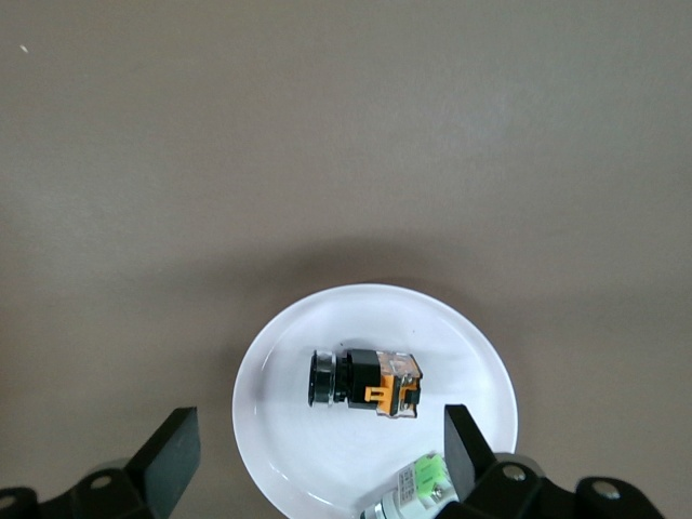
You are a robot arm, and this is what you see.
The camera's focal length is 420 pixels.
In this image, the depth of pixel x=125, y=378 is roughly 30.5cm.
The z-distance from the camera to pixel x=383, y=447 is 28.9cm.
distance from pixel x=383, y=447 to pixel x=303, y=370 is roughly 7.7cm
